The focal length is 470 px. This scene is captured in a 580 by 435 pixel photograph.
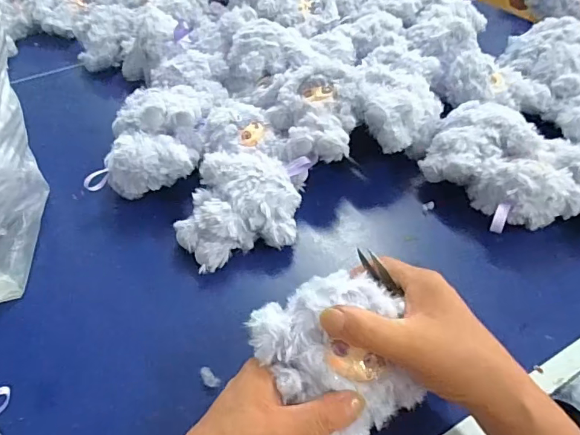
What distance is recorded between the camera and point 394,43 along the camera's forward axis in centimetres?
65.6

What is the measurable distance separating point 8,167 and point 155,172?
145 millimetres

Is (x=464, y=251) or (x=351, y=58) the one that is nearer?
(x=464, y=251)

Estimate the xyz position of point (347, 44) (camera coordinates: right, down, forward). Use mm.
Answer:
(82, -250, 685)

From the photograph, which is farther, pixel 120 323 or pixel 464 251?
pixel 464 251

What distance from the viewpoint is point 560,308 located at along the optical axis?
45.1 cm

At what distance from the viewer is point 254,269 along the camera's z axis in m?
0.477

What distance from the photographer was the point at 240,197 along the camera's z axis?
0.469 meters

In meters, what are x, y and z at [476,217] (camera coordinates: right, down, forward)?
(0.199, 0.000, 0.516)

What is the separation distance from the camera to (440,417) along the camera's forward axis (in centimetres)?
37.4

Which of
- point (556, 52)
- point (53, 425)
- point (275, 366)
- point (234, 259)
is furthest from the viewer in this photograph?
point (556, 52)

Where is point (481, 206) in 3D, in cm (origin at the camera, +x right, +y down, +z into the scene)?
(20.2, -1.2, 51.4)

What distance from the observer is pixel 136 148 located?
1.648 feet

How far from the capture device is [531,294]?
0.466 meters

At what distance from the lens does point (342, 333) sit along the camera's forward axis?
0.302 metres

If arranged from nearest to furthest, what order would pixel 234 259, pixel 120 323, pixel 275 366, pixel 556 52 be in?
pixel 275 366
pixel 120 323
pixel 234 259
pixel 556 52

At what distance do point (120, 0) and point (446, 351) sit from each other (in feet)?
2.629

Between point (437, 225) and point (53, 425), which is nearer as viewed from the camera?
point (53, 425)

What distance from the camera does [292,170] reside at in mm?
521

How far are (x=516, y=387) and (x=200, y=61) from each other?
53.2 cm

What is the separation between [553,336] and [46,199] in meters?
0.543

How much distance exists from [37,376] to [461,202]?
0.454m

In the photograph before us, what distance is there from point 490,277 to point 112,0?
760mm
